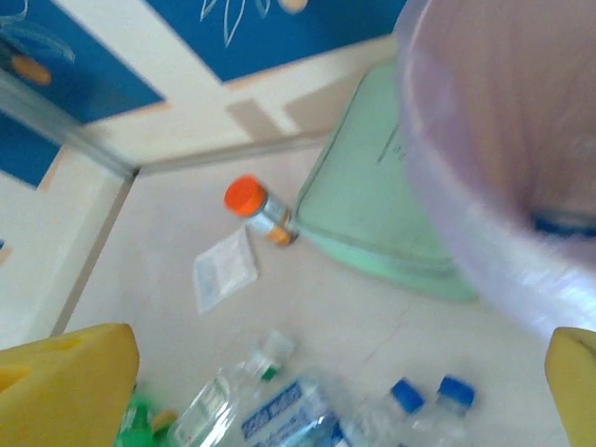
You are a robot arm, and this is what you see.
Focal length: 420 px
Q1. Should a helper move the blue-capped bottle at (x=565, y=224) left or right, as seen here, to put it in line with the gripper?
(1) right
(2) left
A1. (2) left

Q2. Does going left move the gripper away from the bin at (x=507, y=124)?
(1) No
(2) Yes
A2. (2) Yes

Q3. which way does the bin at (x=507, y=124) move in the image to get to the blue-capped bottle at (x=565, y=224), up or down?
(1) down
(2) up
A3. (1) down

